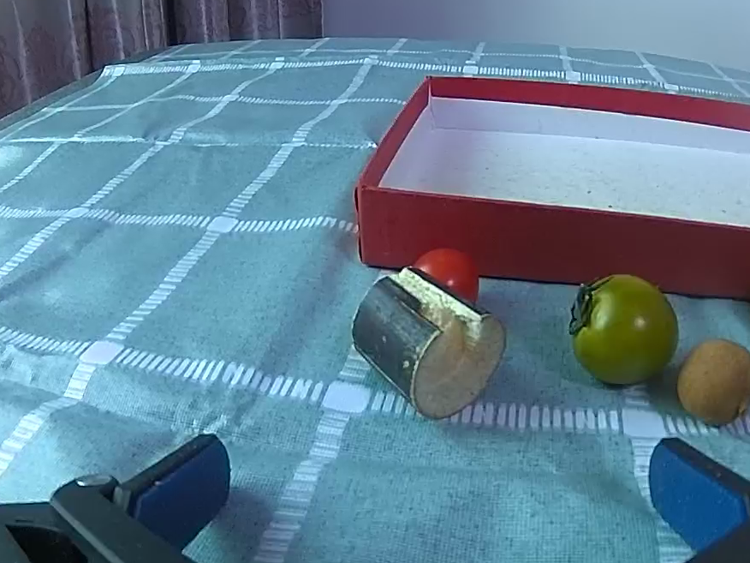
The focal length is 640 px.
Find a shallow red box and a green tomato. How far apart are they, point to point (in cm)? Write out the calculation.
Shallow red box: pixel (550, 180), depth ≈ 32.9 cm
Green tomato: pixel (622, 327), depth ≈ 18.6 cm
Offset in the image plane ≈ 6.9 cm
Depth offset = 32.9 - 18.6 = 14.3 cm
Total distance = √(offset in the image plane² + depth offset²) = √(6.9² + 14.3²) = 15.9 cm
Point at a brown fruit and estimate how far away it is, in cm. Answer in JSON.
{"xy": [722, 378], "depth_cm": 17.3}
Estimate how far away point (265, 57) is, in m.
0.62
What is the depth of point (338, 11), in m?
1.31
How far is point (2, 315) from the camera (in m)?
0.22
